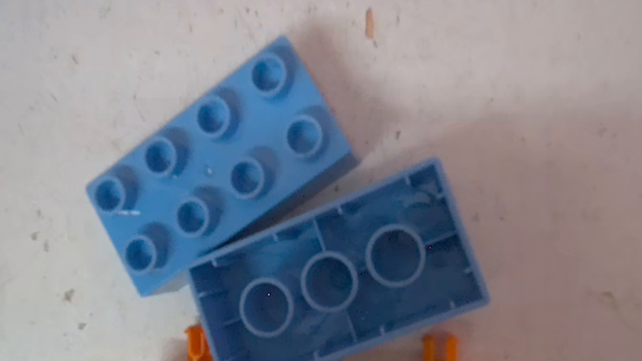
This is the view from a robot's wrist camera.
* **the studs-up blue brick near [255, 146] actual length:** 6 centimeters.
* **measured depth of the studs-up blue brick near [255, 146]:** 13 centimeters.
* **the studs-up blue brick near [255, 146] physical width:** 3 centimeters.
